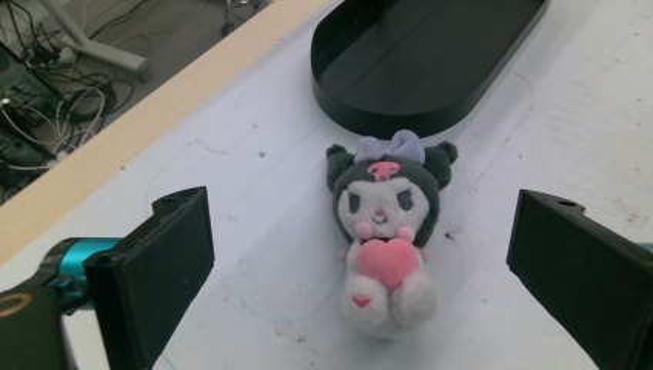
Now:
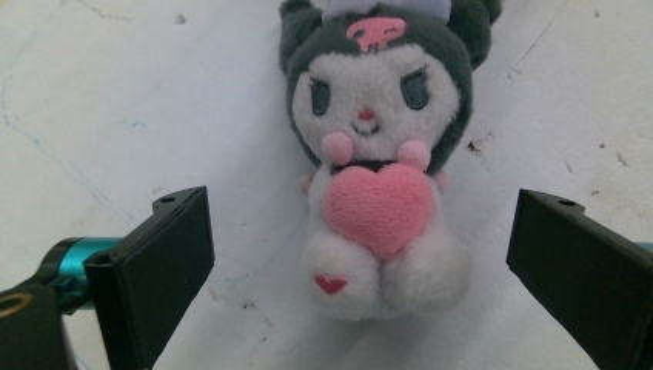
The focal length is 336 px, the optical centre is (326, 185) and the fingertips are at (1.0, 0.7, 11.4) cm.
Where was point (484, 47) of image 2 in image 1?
[447, 176]
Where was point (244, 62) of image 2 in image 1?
[301, 181]
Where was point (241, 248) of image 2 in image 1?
[297, 301]
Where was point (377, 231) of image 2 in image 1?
[386, 271]
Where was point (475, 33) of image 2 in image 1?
[440, 169]
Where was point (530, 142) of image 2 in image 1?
[485, 233]
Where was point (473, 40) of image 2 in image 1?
[440, 173]
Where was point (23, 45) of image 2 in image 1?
[162, 168]
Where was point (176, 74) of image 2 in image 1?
[257, 188]
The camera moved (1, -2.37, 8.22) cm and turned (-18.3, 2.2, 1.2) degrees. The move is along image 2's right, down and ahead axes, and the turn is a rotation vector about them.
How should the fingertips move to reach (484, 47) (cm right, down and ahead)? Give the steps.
In image 1: (447, 176)
Lens distortion: small
Corrected for the turn = (447, 176) rotated by (18.3, -2.2, -1.2) degrees = (438, 62)
Disparity in x = 438 − 484 = -46 px
Pixels from centre = 438 − 326 = 112 px
Depth = (focal length × move right − pixels from centre × move ahead) / disparity = (336 × 1 − 112 × 8.22) / (-46) = (336 − 920.64) / (-46) = -584.64 / (-46) = 12.7 cm
Right of the camera = (x − centre x) × depth / focal length = (484 − 326) × 12.7 / 336 = 6.0 cm
Down from the camera = (y − centre y) × depth / focal length = (47 − 185) × 12.7 / 336 = -5.2 cm
Offset = (right, down, depth) − fingertips = (6.0, -5.2, 12.7) − (1.0, 0.7, 11.4) = (5.0, -5.9, 1.3) cm
Between the fingers? no
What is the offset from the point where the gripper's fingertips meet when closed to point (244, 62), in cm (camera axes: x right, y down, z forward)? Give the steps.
In image 1: (301, 181)
Lens distortion: small
Corrected for the turn = (301, 181) rotated by (18.3, -2.2, -1.2) degrees = (285, 70)
Disparity in x = 285 − 244 = 41 px
Pixels from centre = 285 − 326 = -41 px
Depth = (focal length × move right − pixels from centre × move ahead) / disparity = (336 × 1 − (-41) × 8.22) / 41 = (336 − (-337.02)) / 41 = 673.02 / 41 = 16.4 cm
Right of the camera = (x − centre x) × depth / focal length = (244 − 326) × 16.4 / 336 = -4.0 cm
Down from the camera = (y − centre y) × depth / focal length = (62 − 185) × 16.4 / 336 = -6.0 cm
Offset = (right, down, depth) − fingertips = (-4.0, -6.0, 16.4) − (1.0, 0.7, 11.4) = (-5.0, -6.7, 5.0) cm
Between the fingers? no
